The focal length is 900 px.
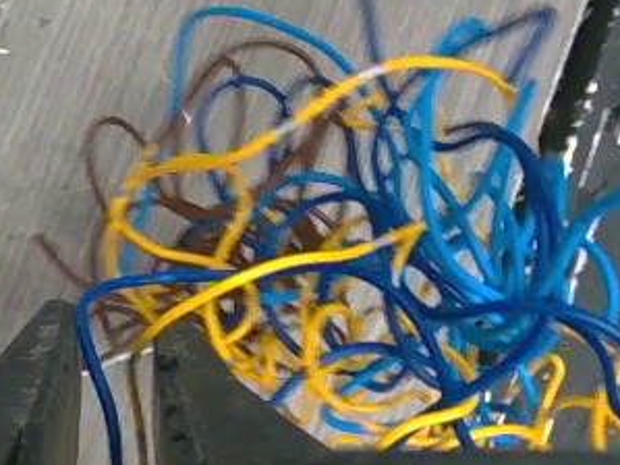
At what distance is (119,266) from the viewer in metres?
0.263

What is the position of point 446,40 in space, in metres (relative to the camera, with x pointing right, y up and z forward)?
(0.043, 0.063, 0.309)

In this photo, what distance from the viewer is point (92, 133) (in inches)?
10.31

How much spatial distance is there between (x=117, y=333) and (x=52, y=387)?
159 mm

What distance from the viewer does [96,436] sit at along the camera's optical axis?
0.262m

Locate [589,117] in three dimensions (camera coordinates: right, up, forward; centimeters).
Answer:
(9.3, 4.0, 33.1)

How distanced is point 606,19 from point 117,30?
173mm

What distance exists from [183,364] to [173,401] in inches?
0.48

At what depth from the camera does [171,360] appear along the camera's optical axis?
11.3cm

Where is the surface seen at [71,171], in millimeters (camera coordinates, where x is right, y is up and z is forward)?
(-71, 18, 259)

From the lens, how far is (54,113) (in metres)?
0.258

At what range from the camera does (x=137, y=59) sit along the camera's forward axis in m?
0.268

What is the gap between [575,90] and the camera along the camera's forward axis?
329mm

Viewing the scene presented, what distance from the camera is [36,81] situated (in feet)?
0.838

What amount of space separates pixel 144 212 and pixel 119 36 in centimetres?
5.4

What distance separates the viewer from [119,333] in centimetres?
25.8
